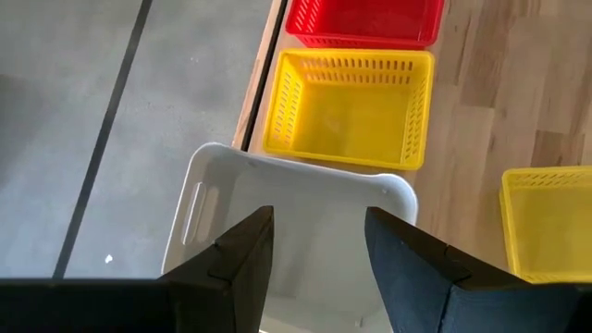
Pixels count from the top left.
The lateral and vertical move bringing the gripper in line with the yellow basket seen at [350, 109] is 5.0 cm right and 0.1 cm up.
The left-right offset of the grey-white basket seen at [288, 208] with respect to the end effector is 2.3 cm left.
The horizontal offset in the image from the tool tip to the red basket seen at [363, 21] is 7.1 cm right.
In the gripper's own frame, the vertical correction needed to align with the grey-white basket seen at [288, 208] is 10.4 cm down.
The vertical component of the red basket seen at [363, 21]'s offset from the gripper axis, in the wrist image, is 10.2 cm up.
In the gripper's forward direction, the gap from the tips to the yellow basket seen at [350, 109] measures 26.0 cm.
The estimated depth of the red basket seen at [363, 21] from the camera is 37.5 cm.
